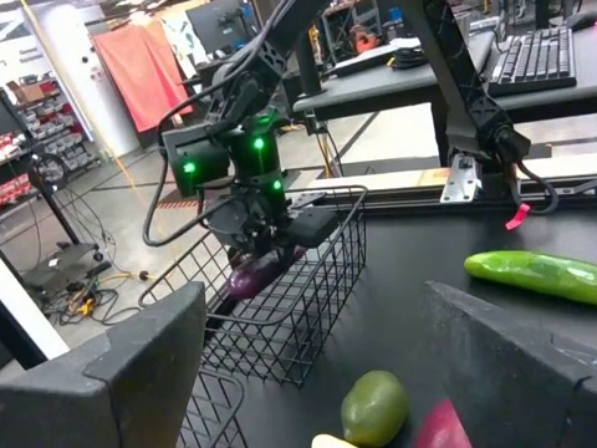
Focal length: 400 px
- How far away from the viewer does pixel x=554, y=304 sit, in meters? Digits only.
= 0.456
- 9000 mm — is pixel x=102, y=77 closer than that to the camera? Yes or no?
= yes
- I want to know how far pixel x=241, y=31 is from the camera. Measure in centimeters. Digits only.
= 423.9
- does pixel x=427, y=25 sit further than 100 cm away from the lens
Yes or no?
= no
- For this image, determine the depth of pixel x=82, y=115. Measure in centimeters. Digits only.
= 537.6
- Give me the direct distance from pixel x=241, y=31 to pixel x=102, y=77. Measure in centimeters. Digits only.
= 244.6
